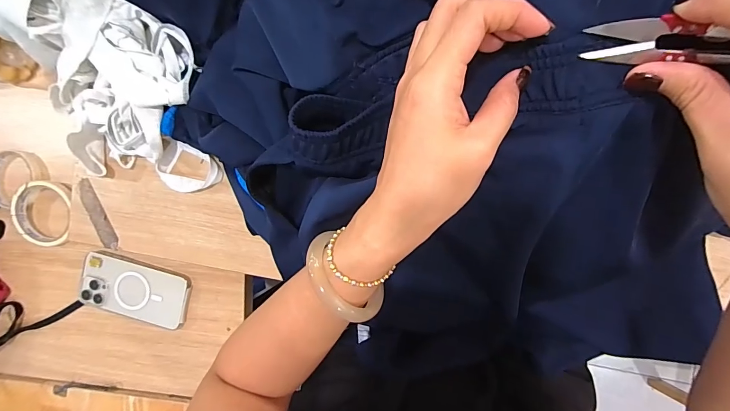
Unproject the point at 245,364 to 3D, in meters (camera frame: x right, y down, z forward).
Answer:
(-0.096, 0.127, 0.286)

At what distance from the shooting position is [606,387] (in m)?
1.085

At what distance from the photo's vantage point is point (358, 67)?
0.274m

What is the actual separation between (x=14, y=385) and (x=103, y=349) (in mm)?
176

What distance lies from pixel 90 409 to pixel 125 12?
1.782ft

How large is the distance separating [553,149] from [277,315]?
0.732ft

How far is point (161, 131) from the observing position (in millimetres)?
422

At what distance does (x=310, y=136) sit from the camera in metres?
0.270

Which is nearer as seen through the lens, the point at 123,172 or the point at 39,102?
the point at 123,172

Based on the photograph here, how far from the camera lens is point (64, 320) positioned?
1.723 ft

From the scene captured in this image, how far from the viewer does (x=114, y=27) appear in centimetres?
39.9

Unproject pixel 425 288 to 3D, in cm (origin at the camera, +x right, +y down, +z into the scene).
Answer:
(6.0, 8.4, 36.0)

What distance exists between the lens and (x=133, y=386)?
0.527 meters

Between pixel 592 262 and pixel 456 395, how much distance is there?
0.207 meters

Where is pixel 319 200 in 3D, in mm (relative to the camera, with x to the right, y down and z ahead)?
(-40, -5, 318)

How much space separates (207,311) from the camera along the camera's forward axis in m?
0.510

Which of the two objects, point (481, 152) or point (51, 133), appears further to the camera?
point (51, 133)

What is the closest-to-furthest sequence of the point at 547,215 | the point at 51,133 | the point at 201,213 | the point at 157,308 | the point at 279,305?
the point at 547,215, the point at 279,305, the point at 201,213, the point at 157,308, the point at 51,133

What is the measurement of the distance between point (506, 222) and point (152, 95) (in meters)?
0.399

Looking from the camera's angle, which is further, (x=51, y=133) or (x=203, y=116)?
(x=51, y=133)

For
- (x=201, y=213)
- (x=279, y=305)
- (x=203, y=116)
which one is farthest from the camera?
(x=201, y=213)

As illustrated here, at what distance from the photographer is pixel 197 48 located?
1.327ft

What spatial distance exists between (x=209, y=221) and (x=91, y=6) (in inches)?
10.32
